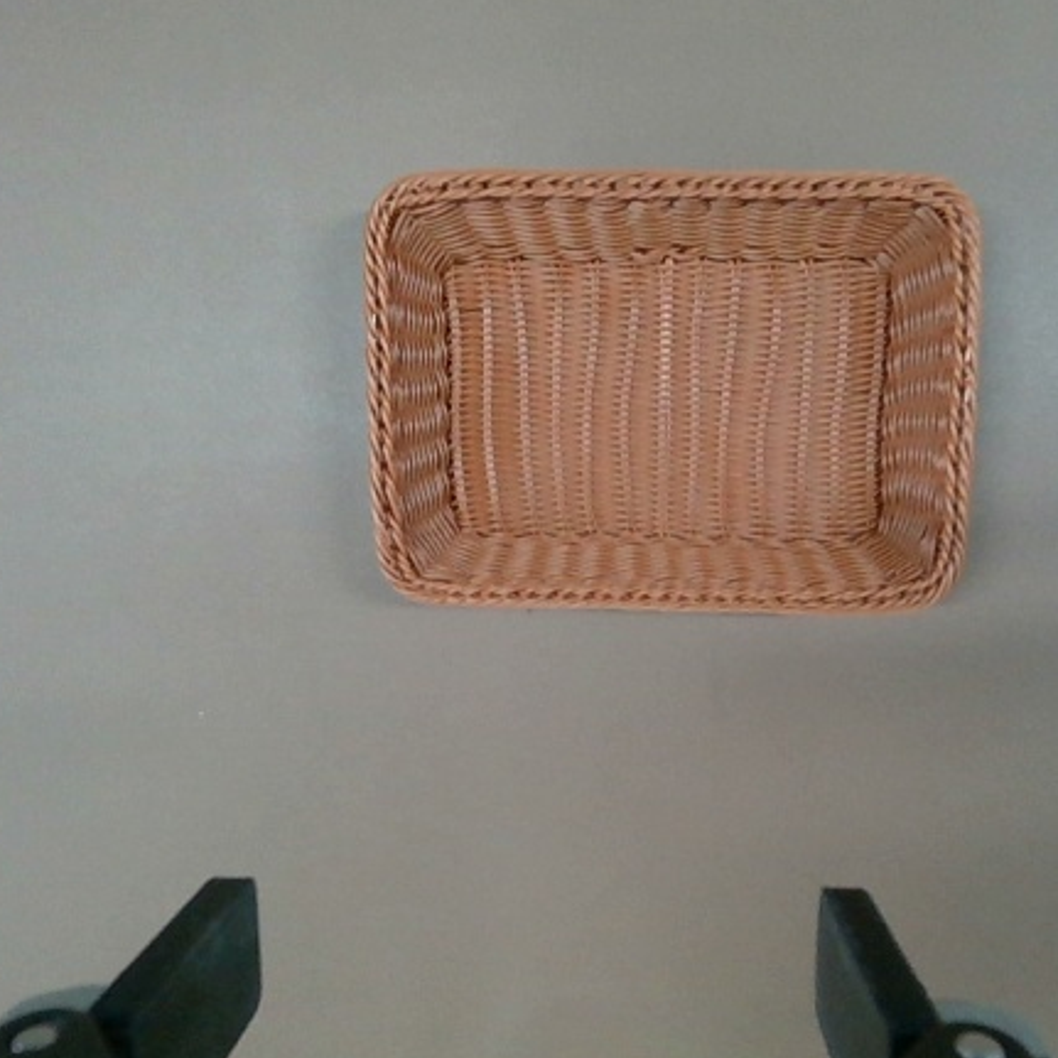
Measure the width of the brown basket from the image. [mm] 245
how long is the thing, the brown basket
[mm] 348
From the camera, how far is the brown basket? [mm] 530
